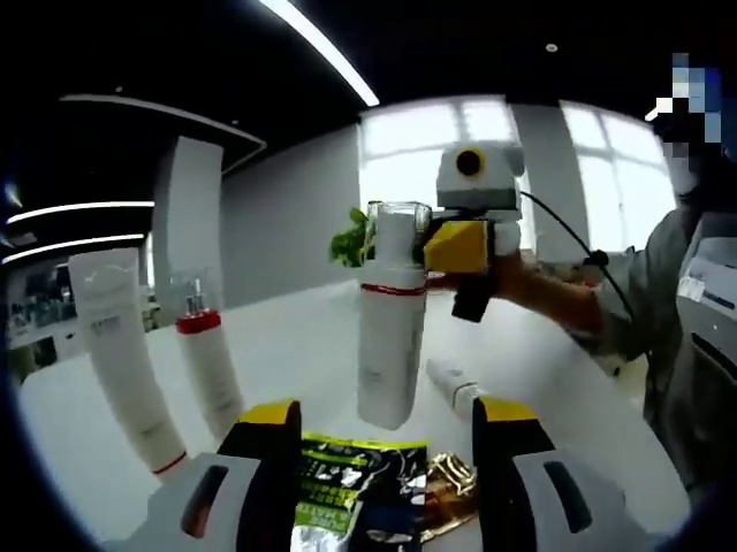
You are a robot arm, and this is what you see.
> Estimate the distance that separates the brown packet @ 450,483 and the plant @ 349,242. Report lengths in cm. A rough figure will do. Number only.
96
> Judging from the image, how far is the pump bottle @ 211,374 from the white table @ 299,334? Report lengths in cm. A rough figure will do. Number only.
40
> Need to know how much deeper the plant @ 349,242 is than the brown packet @ 450,483. Report lengths in cm. A rough figure will do. Number only.
88
> What distance separates the pump bottle @ 211,374 from the camera? Report lengths in cm. A rough figure will do. Number only.
15
